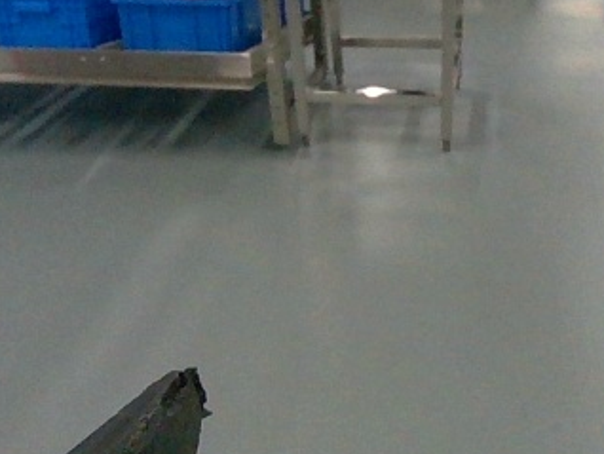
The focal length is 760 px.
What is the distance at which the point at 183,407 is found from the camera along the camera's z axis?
0.096 metres

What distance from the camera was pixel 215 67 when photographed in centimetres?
225.0

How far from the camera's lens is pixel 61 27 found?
2.380 meters

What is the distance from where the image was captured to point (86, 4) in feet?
7.635

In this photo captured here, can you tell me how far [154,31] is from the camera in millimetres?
2276

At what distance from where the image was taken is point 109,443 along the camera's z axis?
86 millimetres

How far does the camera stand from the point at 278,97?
7.874 feet
